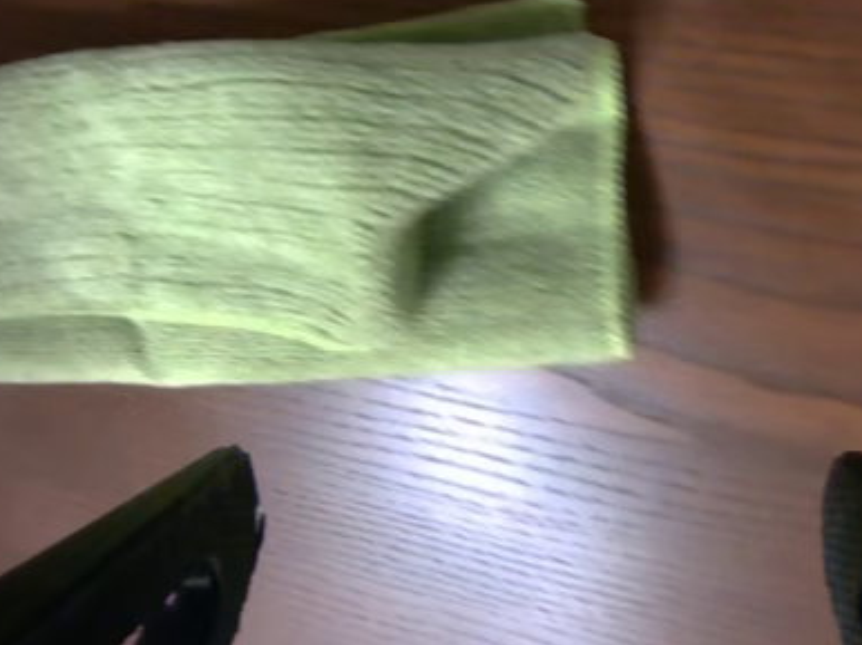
Input: you're the gripper. is the cloth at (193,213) less than 13 in from your fingertips? (Y/N)
Output: Y
